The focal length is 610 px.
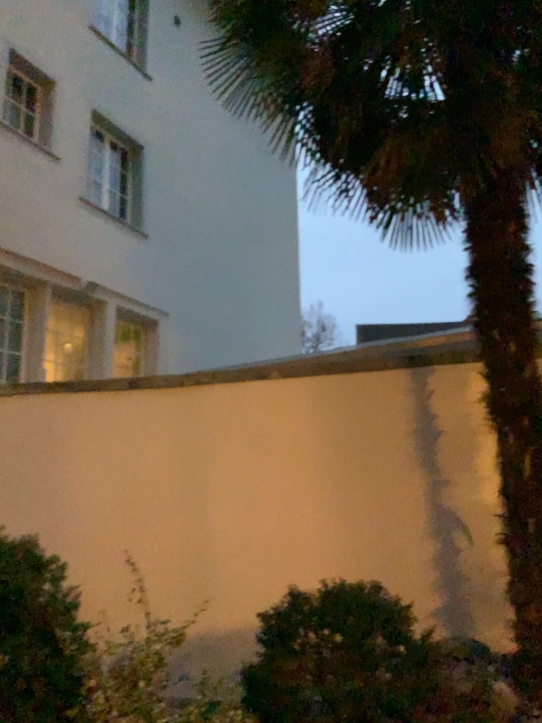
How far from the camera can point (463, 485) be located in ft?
12.6

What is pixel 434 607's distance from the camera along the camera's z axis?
3.66 meters

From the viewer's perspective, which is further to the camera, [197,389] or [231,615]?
[197,389]

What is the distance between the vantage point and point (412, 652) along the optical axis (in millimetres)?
2367

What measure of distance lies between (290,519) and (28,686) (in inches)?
91.9

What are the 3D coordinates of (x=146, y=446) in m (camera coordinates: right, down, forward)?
(-0.92, 0.69, 4.51)

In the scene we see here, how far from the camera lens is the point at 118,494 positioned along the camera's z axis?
4.45 m

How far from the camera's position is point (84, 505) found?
4.48 m

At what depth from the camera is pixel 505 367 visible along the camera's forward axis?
3219 millimetres

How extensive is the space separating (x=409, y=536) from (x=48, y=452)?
277cm

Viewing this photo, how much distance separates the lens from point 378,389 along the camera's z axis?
413cm

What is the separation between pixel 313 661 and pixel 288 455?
191 cm

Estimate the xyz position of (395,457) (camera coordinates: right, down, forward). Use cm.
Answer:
(83, 69, 400)

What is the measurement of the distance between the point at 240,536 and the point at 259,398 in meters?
0.96

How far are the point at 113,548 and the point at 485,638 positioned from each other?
251cm

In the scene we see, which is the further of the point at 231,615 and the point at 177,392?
the point at 177,392

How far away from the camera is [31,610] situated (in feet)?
6.72

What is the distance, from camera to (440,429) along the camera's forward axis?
13.0ft

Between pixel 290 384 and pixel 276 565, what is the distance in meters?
1.22

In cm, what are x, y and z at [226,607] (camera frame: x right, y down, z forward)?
(-29, 165, 395)

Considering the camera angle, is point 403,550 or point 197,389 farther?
point 197,389
